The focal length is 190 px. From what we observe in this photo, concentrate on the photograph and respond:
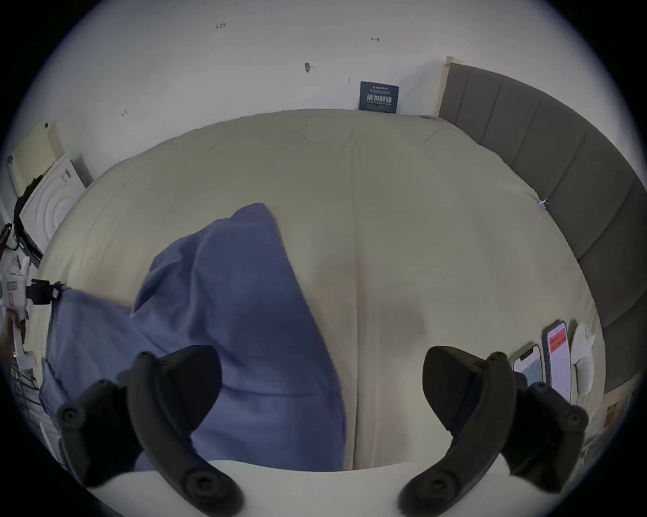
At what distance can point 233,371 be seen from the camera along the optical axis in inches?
4.79

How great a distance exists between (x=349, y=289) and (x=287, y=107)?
0.846m

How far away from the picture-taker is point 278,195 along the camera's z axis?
0.779 feet

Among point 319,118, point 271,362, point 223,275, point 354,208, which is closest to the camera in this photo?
point 271,362

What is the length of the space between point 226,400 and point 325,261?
5.93 inches

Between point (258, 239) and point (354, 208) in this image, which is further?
point (354, 208)

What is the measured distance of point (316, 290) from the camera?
6.45 inches

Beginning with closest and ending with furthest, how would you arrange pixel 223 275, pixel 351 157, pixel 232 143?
1. pixel 223 275
2. pixel 351 157
3. pixel 232 143

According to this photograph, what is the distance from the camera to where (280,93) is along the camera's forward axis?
588mm

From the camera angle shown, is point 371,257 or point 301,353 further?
point 371,257

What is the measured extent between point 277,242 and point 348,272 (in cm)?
7.8

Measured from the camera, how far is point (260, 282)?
166mm

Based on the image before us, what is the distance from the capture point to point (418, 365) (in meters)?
0.126

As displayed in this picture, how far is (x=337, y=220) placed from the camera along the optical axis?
0.210 m

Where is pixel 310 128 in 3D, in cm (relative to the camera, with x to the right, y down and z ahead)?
(-3.3, -32.2, 40.0)

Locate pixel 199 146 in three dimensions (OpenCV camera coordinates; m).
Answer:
(-0.342, -0.308, 0.394)

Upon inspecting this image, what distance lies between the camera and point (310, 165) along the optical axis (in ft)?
0.919

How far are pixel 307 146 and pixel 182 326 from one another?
34.8 cm

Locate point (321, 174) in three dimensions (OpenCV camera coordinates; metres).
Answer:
(-0.003, -0.123, 0.263)

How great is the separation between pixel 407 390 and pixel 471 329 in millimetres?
85

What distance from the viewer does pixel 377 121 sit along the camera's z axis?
0.447 m

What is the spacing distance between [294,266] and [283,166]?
7.58 inches

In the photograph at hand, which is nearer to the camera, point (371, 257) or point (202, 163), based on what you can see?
point (371, 257)
